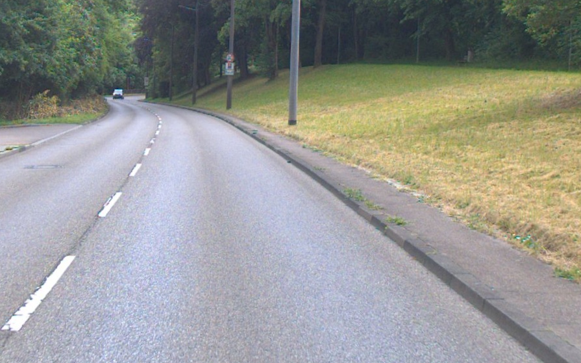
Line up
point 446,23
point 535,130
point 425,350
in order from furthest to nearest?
point 446,23, point 535,130, point 425,350

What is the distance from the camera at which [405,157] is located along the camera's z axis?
1995 centimetres

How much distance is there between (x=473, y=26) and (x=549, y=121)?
48.9 m

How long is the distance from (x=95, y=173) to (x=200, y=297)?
39.7ft

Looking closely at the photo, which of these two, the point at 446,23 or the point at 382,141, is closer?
the point at 382,141

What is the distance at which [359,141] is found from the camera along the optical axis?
26121mm

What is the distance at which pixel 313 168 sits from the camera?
19713 millimetres

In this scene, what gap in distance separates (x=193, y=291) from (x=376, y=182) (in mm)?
9011

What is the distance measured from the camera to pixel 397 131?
28.6 m

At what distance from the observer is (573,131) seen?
20.8 meters

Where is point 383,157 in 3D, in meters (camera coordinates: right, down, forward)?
(1.81, -0.45, 20.53)

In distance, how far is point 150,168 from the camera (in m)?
20.6

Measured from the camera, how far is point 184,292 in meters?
8.23

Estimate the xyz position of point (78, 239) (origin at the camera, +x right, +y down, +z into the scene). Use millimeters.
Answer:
(-2214, 573, 10934)

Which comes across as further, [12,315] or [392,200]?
[392,200]

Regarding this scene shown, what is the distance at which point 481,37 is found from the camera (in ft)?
224

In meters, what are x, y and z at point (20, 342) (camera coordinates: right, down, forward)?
(-1.67, 0.95, 6.48)

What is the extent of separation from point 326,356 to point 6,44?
40.5m

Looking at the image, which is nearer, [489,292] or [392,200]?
[489,292]

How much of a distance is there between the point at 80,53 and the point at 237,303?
176 ft

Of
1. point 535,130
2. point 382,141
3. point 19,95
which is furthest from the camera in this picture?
point 19,95

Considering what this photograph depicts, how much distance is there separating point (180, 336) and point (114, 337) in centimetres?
44

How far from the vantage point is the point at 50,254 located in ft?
32.0
